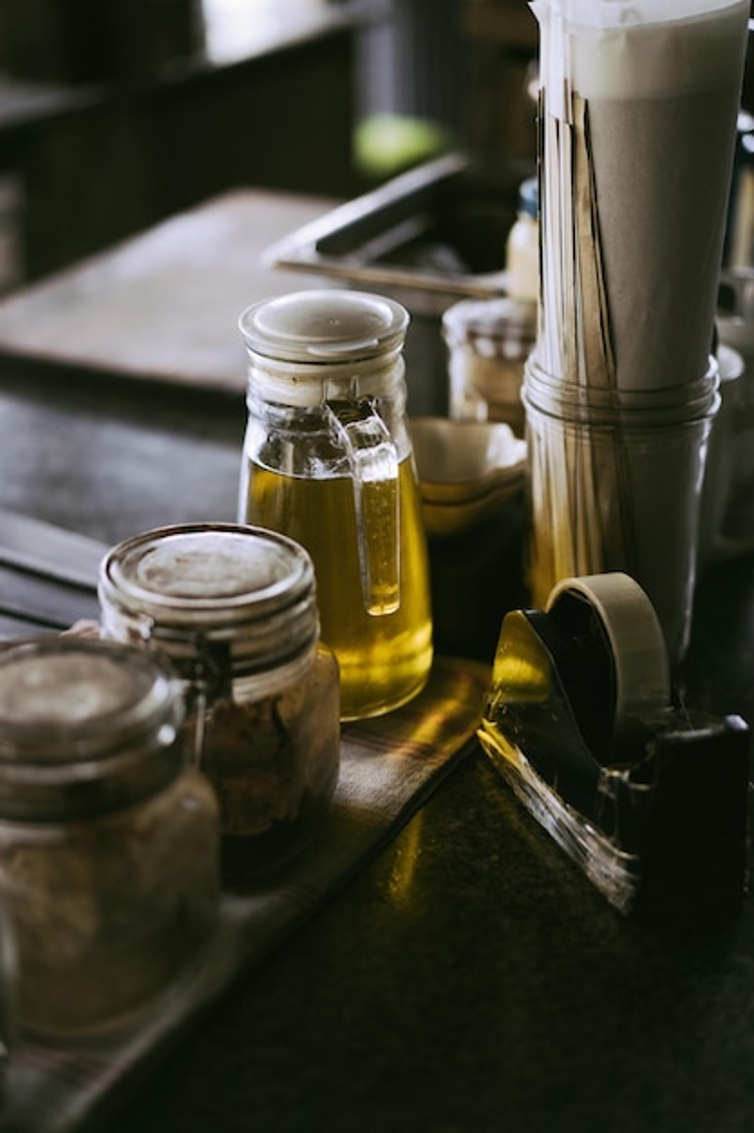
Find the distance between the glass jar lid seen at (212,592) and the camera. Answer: 30.3 in
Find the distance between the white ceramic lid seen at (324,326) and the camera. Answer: 33.5 in
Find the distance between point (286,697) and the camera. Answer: 31.1 in
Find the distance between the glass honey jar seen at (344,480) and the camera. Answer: 33.9 in
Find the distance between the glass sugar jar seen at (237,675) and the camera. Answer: 30.3 in
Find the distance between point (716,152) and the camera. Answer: 33.8 in
